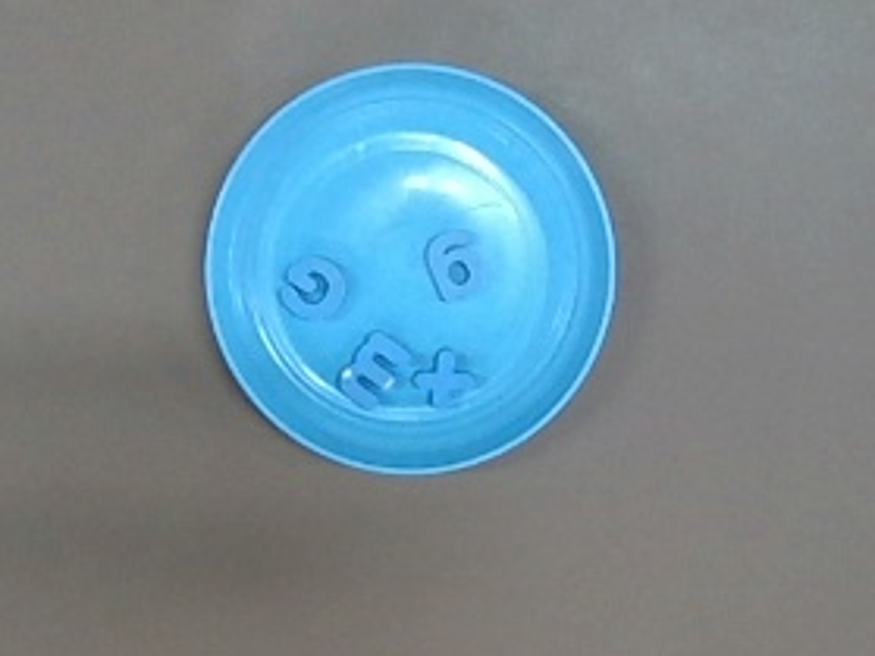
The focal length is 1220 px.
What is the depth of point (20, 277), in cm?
61.7
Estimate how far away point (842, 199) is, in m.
0.593
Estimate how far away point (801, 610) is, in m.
0.630
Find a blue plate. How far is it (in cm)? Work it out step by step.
Pixel: (409, 268)
Edges: (205, 268), (613, 268)
Span in the image = 613 - 205 = 408 px
Actual span ≈ 19.7 cm
Distance from the camera = focal length · actual span / span in the image = 1220 · 19.7 / 408 = 58.9 cm
